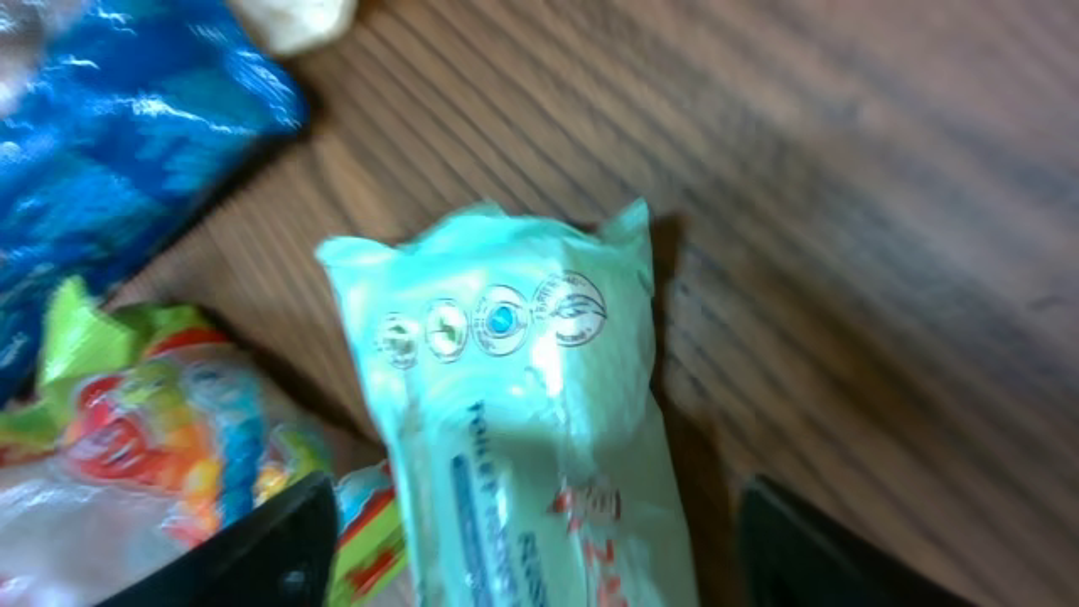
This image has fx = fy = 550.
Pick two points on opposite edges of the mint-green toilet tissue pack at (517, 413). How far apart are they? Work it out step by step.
Physical size ~ 6.4 cm
Edge pixels: (380, 431), (651, 397)
Size in pixels = sqrt((651 - 380)**2 + (431 - 397)**2) = 273 px
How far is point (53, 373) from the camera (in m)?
0.165
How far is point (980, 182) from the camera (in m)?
0.110
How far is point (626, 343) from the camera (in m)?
0.112
